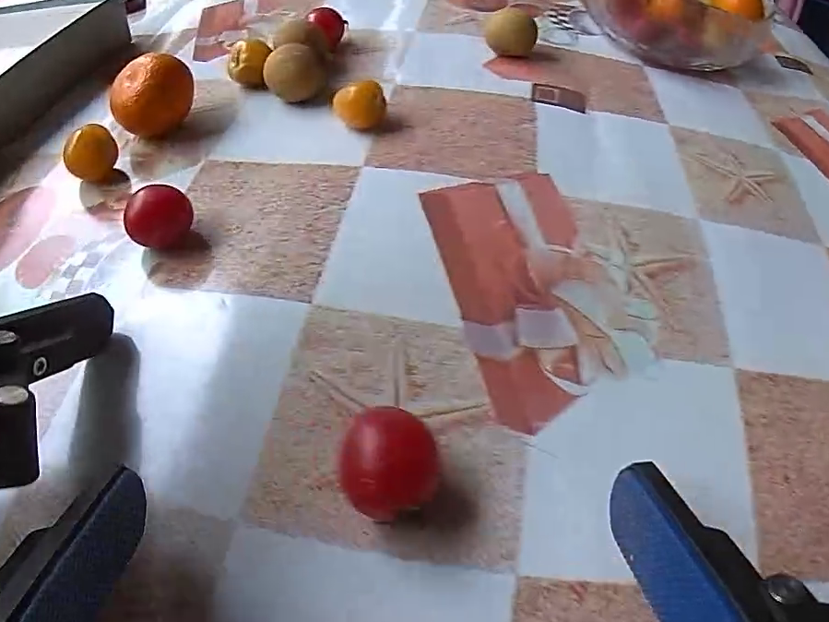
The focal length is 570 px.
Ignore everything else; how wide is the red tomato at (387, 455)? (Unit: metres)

0.020 metres

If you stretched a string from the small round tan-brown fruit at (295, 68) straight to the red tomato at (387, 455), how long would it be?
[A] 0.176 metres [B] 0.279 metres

A

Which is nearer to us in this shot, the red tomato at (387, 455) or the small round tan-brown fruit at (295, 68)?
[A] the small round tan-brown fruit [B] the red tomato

B

